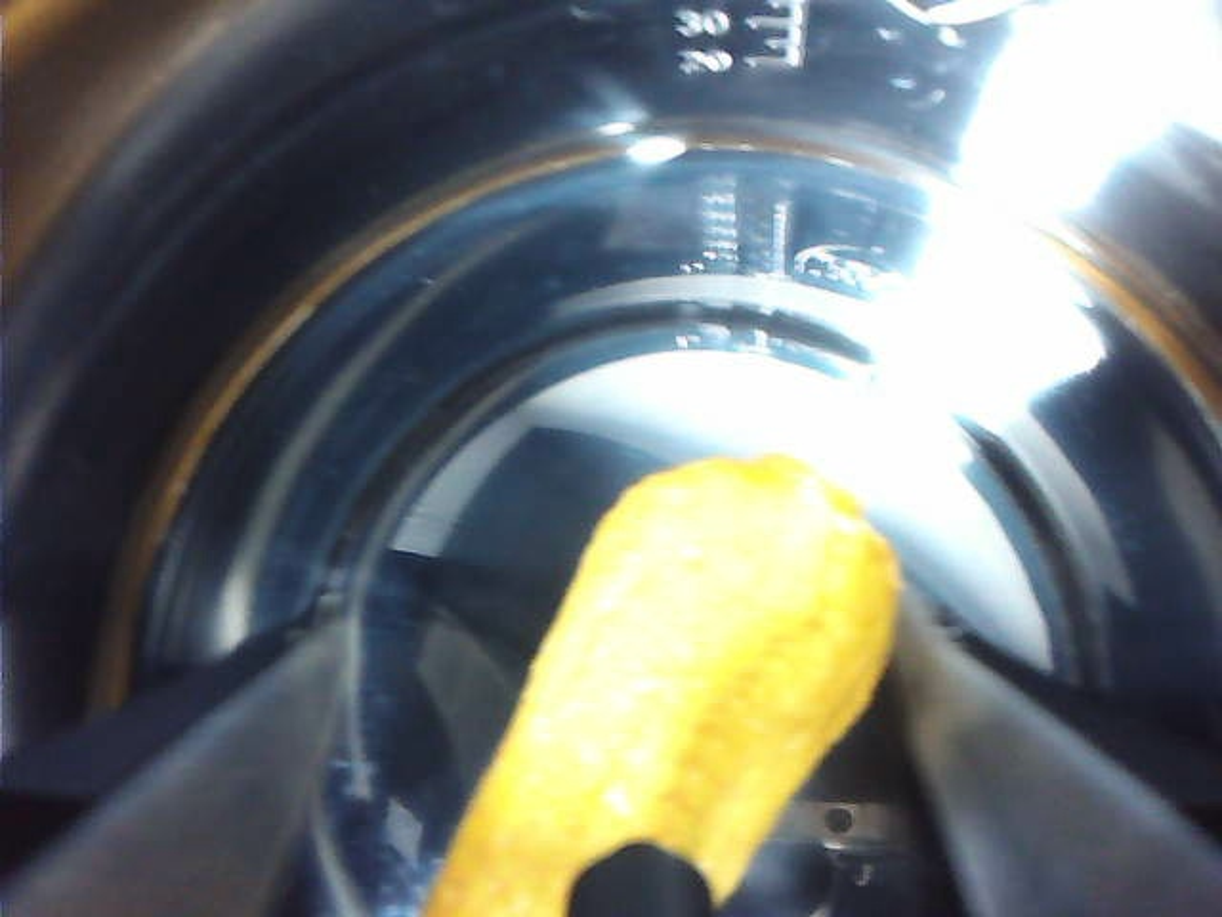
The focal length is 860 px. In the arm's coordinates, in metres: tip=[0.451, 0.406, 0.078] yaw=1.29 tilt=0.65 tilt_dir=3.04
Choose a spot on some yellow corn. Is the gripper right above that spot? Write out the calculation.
Yellow corn: at (707, 633)
Where the gripper would land: (625, 621)
Error right in the image ≈ 0.013 m
Error up in the image ≈ -0.003 m
Image right, in the arm's axes = (cos(yaw), sin(yaw)) = (cos(1.29), sin(1.29)) = (0.277, 0.961)
Image up, in the arm's axes = (-sin(yaw), cos(yaw)) = (-0.961, 0.277)
Move = error right * image right + error up * image up = 0.013 * (0.277, 0.961) + (-0.003) * (-0.961, 0.277) = (0.006, 0.012) m
Goal = tip + move = (0.451, 0.406) + (0.006, 0.012) = (0.457, 0.418) m
Distance to move = sqrt(0.006^2 + 0.012^2) = 0.013 m
Lined up (within 0.02 m)? 0.013 < 0.02, so yes
